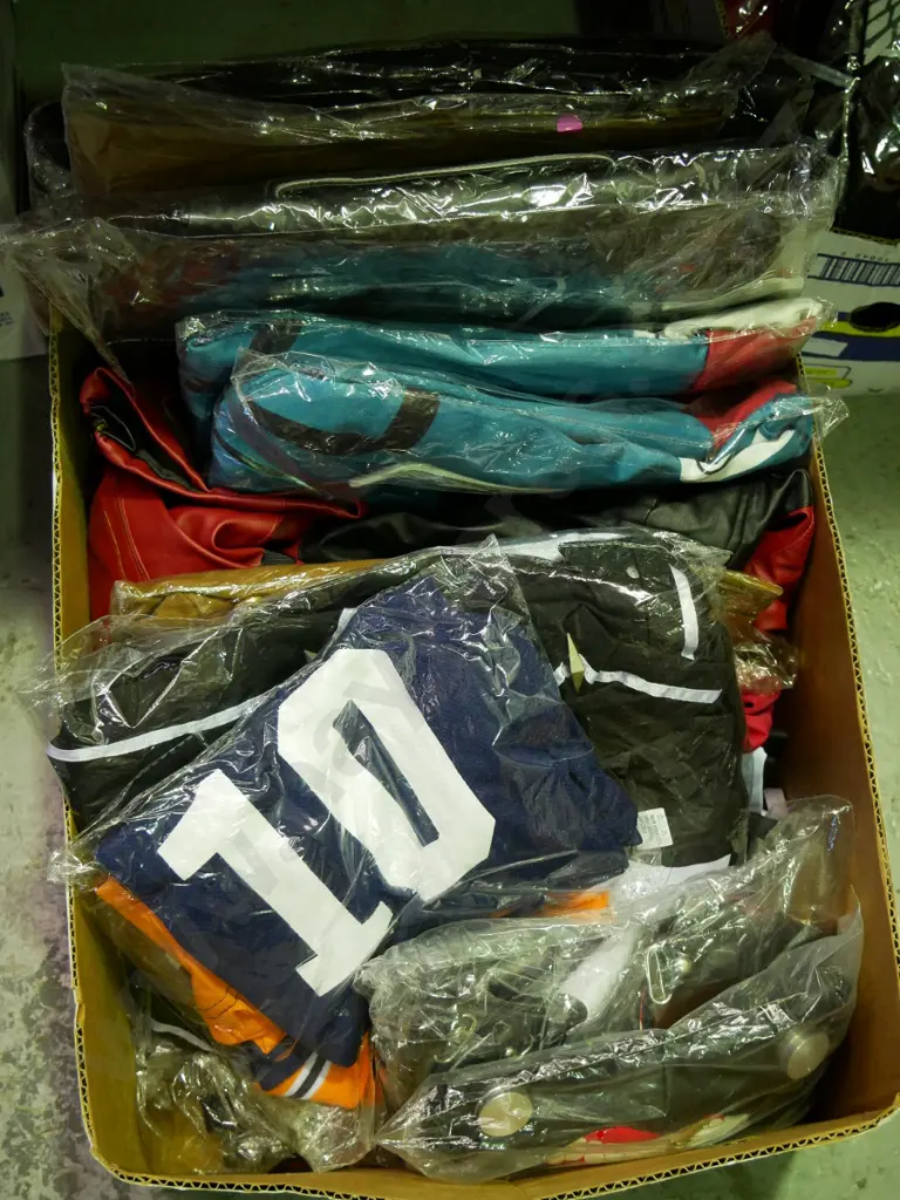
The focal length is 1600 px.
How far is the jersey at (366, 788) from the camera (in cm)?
82.0
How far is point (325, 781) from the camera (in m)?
0.792
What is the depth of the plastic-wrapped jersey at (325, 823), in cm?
82.0
